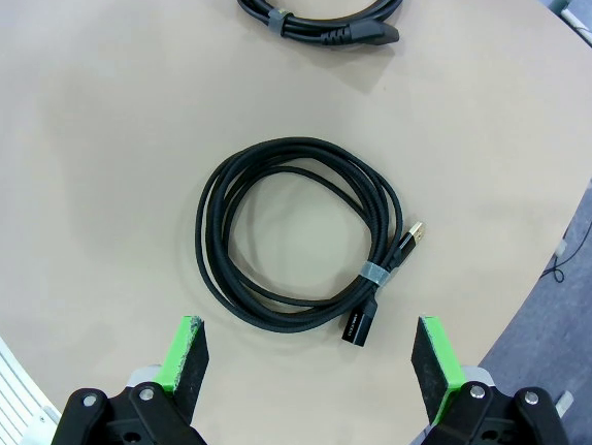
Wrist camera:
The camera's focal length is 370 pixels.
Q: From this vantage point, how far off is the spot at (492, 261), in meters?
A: 0.249 m
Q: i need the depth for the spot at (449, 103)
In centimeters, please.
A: 26.4 cm
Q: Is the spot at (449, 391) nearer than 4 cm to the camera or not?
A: no
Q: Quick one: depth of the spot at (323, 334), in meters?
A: 0.252 m
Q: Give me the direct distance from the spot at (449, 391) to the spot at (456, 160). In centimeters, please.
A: 20.6 cm
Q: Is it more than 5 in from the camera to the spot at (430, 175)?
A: yes
